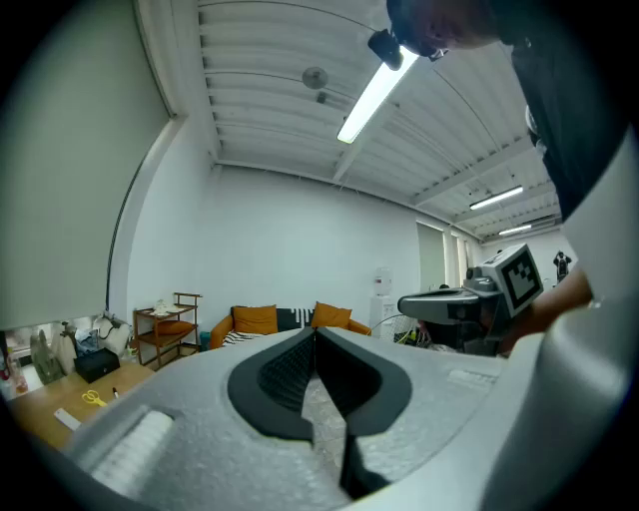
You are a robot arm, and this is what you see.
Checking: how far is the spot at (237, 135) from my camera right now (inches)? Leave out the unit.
67.8

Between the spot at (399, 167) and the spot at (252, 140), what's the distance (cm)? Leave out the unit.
255.1

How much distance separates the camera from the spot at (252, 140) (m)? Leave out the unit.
1.842

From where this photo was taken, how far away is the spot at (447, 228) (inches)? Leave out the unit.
161.9

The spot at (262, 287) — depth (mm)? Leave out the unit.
2024

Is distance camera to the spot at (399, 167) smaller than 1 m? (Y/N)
N

